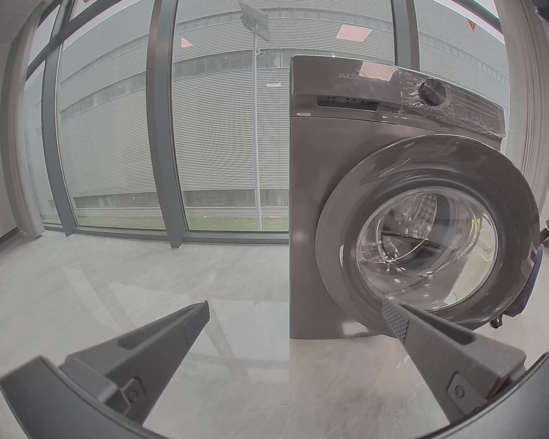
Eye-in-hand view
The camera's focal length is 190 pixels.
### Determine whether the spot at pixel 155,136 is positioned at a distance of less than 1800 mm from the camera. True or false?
True.

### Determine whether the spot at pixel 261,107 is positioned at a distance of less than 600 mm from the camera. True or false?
False.

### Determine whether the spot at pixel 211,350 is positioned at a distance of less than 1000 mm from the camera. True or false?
True.

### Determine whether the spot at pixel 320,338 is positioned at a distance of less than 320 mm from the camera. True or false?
False.

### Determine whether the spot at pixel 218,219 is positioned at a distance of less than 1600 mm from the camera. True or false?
True.

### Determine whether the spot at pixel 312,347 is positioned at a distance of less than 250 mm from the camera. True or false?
False.

